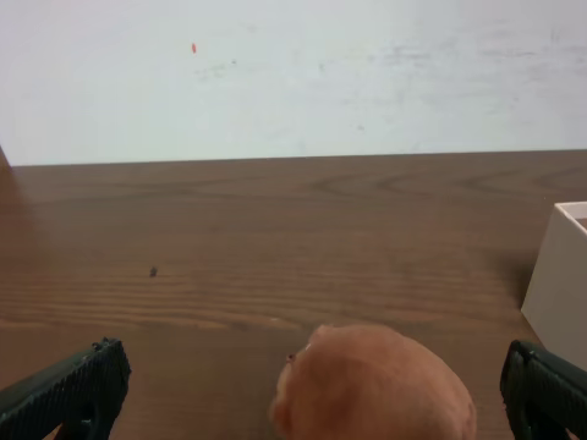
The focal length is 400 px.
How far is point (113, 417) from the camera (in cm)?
9.1
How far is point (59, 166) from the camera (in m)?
0.650
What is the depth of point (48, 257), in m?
0.430
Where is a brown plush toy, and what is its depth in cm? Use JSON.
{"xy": [369, 389], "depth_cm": 18.9}
